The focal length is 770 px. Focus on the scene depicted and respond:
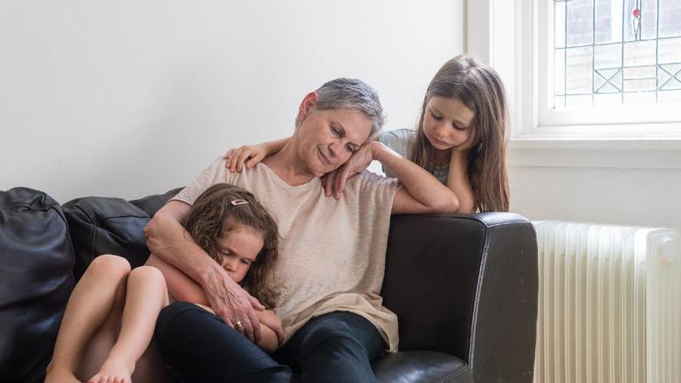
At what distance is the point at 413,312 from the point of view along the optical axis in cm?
181

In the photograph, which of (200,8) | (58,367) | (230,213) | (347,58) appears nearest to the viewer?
(58,367)

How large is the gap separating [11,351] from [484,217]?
3.42 ft

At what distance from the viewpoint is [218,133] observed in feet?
7.44

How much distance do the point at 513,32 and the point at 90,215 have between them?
6.31ft

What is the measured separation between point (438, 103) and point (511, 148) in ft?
2.98

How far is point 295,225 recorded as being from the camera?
6.20 ft

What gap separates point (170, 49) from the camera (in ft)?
6.93

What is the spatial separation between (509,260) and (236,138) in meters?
0.94

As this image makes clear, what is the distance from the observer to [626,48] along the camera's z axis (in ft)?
9.21

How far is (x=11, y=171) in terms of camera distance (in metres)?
1.82

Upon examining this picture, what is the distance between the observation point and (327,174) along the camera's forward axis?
6.49 feet

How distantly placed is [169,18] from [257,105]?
0.39 metres

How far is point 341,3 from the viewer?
2582 mm

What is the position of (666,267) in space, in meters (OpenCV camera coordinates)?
(0.99, 0.23, 2.34)

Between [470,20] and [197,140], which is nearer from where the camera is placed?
[197,140]

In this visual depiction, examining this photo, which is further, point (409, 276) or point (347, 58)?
point (347, 58)

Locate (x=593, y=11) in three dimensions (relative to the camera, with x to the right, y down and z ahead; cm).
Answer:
(94, -67, 288)

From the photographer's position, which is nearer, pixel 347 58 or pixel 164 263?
pixel 164 263

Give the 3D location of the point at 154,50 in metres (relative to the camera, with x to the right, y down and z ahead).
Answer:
(-0.50, -0.38, 2.08)

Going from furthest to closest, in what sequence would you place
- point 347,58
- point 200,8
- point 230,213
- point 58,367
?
point 347,58 → point 200,8 → point 230,213 → point 58,367

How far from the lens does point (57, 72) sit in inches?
74.2

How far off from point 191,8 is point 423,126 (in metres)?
0.73
